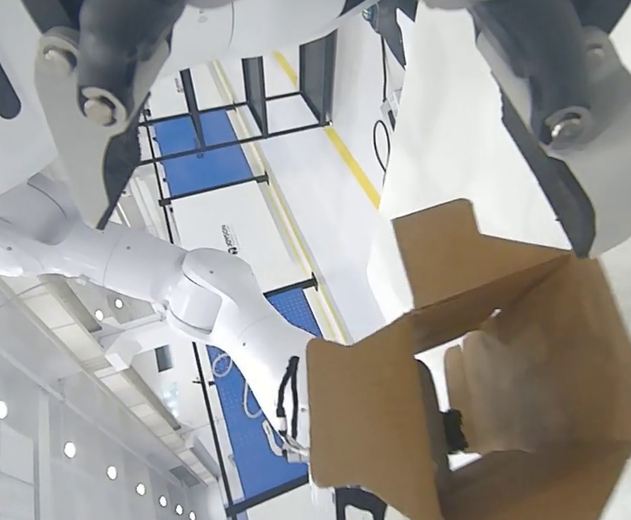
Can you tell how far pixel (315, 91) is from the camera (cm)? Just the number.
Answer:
230.0
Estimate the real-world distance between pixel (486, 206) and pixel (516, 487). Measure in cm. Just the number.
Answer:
30.0
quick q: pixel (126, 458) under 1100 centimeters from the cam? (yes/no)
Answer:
yes
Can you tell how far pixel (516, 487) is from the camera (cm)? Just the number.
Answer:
13.7
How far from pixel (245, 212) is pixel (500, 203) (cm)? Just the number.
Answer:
367.1
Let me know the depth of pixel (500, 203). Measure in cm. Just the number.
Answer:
37.1
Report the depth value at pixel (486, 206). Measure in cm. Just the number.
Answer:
39.1
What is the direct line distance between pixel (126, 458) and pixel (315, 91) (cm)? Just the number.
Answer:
618.8
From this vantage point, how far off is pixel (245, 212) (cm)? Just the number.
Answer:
392.6
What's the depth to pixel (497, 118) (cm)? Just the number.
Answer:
34.7
